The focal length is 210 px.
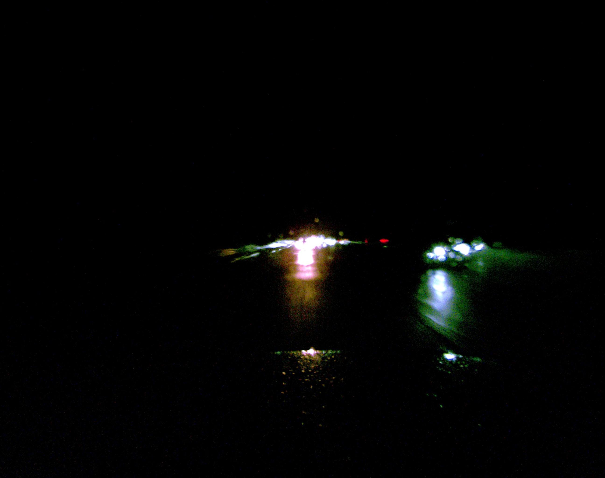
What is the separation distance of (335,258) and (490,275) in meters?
10.4

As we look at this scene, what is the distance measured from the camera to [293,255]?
74.4ft

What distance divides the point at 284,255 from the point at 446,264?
14821 mm

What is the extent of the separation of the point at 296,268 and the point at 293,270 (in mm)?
850

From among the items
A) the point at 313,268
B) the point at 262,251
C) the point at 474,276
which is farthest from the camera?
the point at 262,251

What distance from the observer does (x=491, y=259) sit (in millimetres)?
14126

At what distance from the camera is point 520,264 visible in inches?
445

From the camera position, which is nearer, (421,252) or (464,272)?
(464,272)

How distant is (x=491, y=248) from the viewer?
16682mm

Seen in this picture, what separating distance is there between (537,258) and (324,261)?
13.3 metres

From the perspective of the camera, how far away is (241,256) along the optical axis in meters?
21.1

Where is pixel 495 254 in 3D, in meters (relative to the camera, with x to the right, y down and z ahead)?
(14.55, 0.96, 16.09)

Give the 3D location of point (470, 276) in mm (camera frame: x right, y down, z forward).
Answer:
(6756, 1415, 8607)

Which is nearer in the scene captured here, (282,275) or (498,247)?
(282,275)

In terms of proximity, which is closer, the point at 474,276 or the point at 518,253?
the point at 474,276

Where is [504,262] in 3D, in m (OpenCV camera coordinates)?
(11.49, 1.24, 12.18)

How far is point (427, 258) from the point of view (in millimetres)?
12847

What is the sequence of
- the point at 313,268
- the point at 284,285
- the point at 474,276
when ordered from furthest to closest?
the point at 313,268
the point at 474,276
the point at 284,285

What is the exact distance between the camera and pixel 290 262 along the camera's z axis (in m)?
15.2

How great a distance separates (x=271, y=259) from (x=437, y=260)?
40.7 ft

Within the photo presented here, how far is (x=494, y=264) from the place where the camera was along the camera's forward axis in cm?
1159

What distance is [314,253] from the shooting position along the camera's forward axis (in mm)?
25270

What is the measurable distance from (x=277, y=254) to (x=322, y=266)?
1299cm
